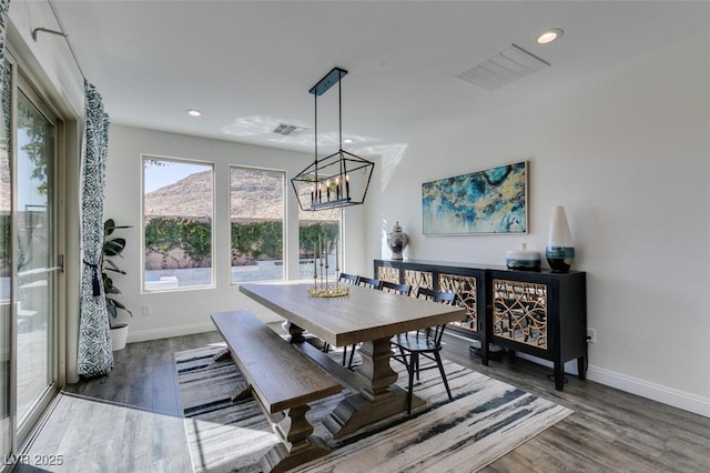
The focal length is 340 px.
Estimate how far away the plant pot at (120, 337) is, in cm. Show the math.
Opposite edges: (119, 323), (119, 350)
Actual size ≈ 30.4 cm
Apparent size = 350 − 323 = 27 px
Distance = focal length × actual size ÷ apparent size = 340 × 30.4 ÷ 27 = 382.8 cm
